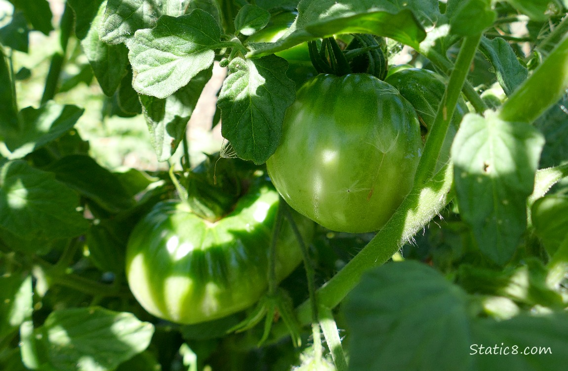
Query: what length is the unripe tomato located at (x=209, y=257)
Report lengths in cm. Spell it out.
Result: Eight centimetres.
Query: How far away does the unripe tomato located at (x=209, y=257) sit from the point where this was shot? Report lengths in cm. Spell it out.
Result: Thirty-one centimetres.
